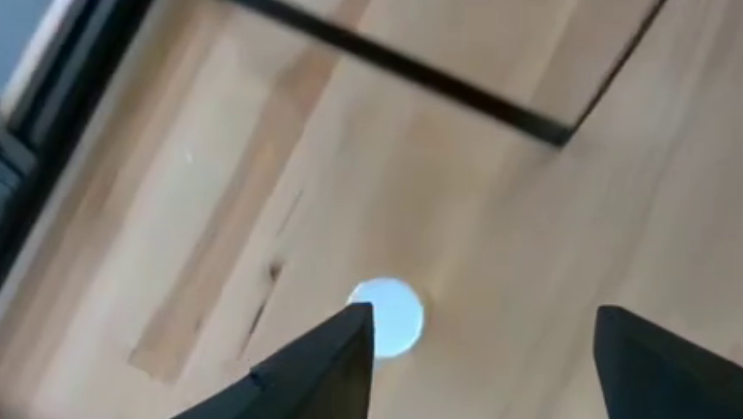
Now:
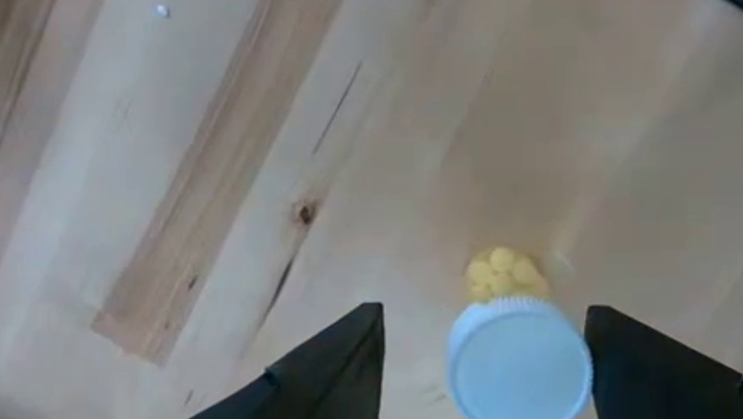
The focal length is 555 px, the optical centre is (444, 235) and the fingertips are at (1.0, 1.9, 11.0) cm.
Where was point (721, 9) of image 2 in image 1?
[516, 136]
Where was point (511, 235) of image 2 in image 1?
[404, 279]
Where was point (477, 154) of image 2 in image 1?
[379, 228]
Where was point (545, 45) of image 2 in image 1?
[415, 162]
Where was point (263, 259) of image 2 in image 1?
[245, 305]
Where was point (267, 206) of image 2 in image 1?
[249, 269]
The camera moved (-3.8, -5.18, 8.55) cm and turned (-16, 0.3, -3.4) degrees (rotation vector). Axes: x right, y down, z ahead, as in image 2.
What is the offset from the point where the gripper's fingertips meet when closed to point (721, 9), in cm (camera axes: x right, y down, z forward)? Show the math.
Same point in image 1: (516, 136)
Lens distortion: small
Without the rotation = (516, 136) rotated by (16, -0.3, 3.4) degrees = (531, -32)
Parallax in x = 531 - 721 = -190 px
Pixels from centre = 531 - 444 = 87 px
Depth = (focal length * move right - pixels from centre * move ahead) / parallax = (555 * (-3.8) - 87 * 8.55) / (-190) = (-2109 - 743.85) / (-190) = -2852.85 / (-190) = 15.0 cm
Right of the camera = (x - centre x) * depth / focal length = (721 - 444) * 15.0 / 555 = 7.5 cm
Down from the camera = (y - centre y) * depth / focal length = (9 - 235) * 15.0 / 555 = -6.1 cm
Offset = (right, down, depth) - fingertips = (7.5, -6.1, 15.0) - (1.0, 1.9, 11.0) = (6.5, -8.0, 4.0) cm
Would the fingertips close on that exact spot? no
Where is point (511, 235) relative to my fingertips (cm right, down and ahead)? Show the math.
Same point in image 1: (404, 279)
Lens distortion: small
Without the rotation = (404, 279) rotated by (16, -0.3, 3.4) degrees = (402, 120)
Parallax in y = 120 - 235 = -115 px
Pixels from centre = 120 - 235 = -115 px
Depth = (focal length * move down - pixels from centre * move ahead) / parallax = (555 * (-5.18) - (-115) * 8.55) / (-115) = (-2874.9 - (-983.25)) / (-115) = -1891.65 / (-115) = 16.4 cm
Right of the camera = (x - centre x) * depth / focal length = (511 - 444) * 16.4 / 555 = 2.0 cm
Down from the camera = (y - centre y) * depth / focal length = (235 - 235) * 16.4 / 555 = 0.0 cm
Offset = (right, down, depth) - fingertips = (2.0, 0.0, 16.4) - (1.0, 1.9, 11.0) = (1.0, -1.9, 5.4) cm
Would the fingertips close on that exact spot? no
